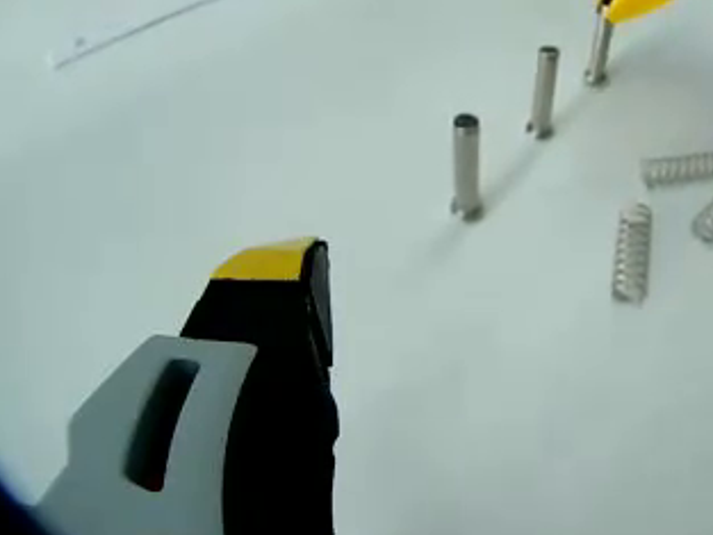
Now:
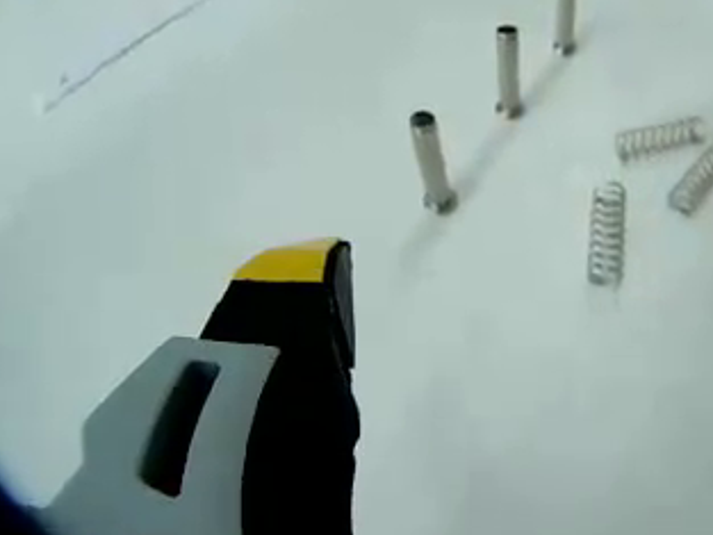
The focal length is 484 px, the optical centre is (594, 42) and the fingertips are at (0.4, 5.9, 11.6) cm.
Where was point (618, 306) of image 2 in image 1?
[639, 320]
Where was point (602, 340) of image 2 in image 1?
[621, 350]
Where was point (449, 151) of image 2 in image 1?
[483, 160]
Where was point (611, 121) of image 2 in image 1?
[639, 150]
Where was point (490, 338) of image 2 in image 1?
[510, 342]
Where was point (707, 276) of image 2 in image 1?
out of view
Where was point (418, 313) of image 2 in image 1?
[436, 312]
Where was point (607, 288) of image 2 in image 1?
[630, 303]
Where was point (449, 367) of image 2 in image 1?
[465, 365]
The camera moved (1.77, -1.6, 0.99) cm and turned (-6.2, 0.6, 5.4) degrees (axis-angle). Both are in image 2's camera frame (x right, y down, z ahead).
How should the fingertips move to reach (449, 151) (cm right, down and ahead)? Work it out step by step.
Same point in image 1: (483, 160)
Lens distortion: too large to triangulate
Depth ≈ 25.5 cm
Right of the camera ≈ -8.0 cm
Down from the camera ≈ 6.0 cm
From the fingertips = (right, down, depth) - fingertips = (-8.0, 6.0, 25.5) - (0.4, 5.9, 11.6) = (-8.4, 0.1, 13.9) cm
Between the fingers? no
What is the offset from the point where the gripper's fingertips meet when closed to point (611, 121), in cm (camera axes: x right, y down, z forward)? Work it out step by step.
Same point in image 1: (639, 150)
Lens distortion: small
With the camera's turn undone = (639, 150) rotated by (6.2, -0.6, -5.4) degrees = (640, 92)
Disparity in x = 640 - 611 = 29 px
Pixels from centre = 640 - 594 = 46 px
Depth = (focal length * move right - pixels from centre * move ahead) / disparity = (484 * 1.77 - 46 * 0.99) / 29 = (856.68 - 45.54) / 29 = 811.14 / 29 = 28.0 cm
Right of the camera = (x - centre x) * depth / focal length = (611 - 594) * 28.0 / 484 = 1.0 cm
Down from the camera = (y - centre y) * depth / focal length = (121 - 42) * 28.0 / 484 = 4.6 cm
From the fingertips = (right, down, depth) - fingertips = (1.0, 4.6, 28.0) - (0.4, 5.9, 11.6) = (0.6, -1.3, 16.4) cm
Between the fingers? no
